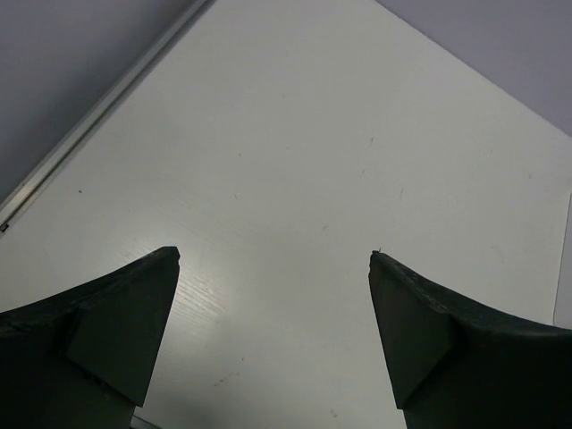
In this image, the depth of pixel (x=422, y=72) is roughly 57.9 cm.
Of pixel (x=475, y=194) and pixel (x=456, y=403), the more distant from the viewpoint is pixel (x=475, y=194).
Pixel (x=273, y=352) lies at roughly 38.1 cm from the camera.
